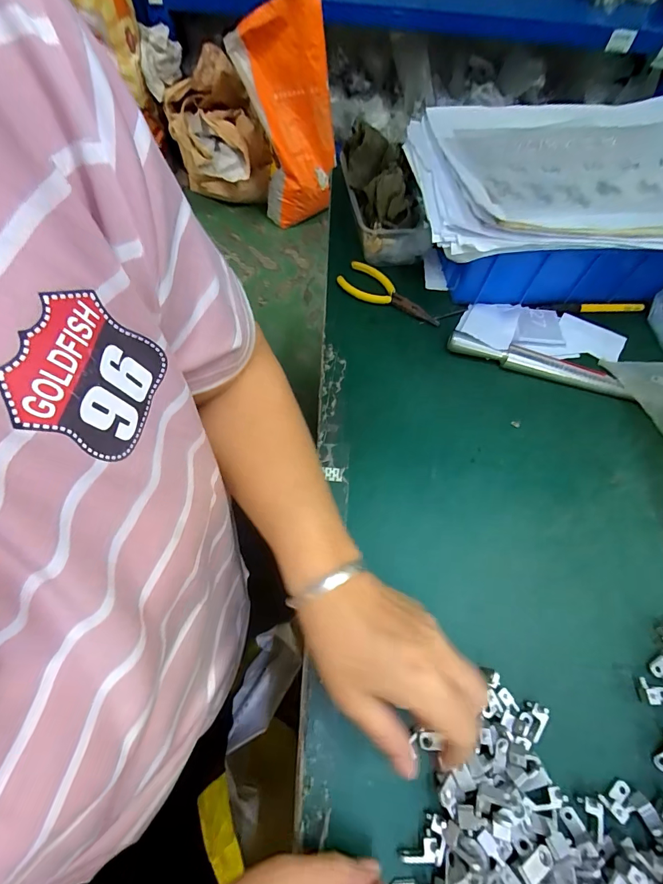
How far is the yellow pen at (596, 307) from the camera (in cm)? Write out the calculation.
Opposite edges: (548, 309), (645, 307)
Actual span across the line of sight ~ 11.2 cm
Span in the image = sqrt((645 - 548)**2 + (309 - 307)**2) = 97 px
Focal length ~ 380 px
Depth = focal length * actual span / span in the image = 380 * 11.2 / 97 = 43.9 cm
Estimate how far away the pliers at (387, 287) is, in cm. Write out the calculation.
Opposite edges: (337, 275), (439, 326)
Actual span across the line of sight ~ 12.9 cm
Span in the image = sqrt((439 - 337)**2 + (326 - 275)**2) = 114 px
Depth = focal length * actual span / span in the image = 380 * 12.9 / 114 = 43.0 cm
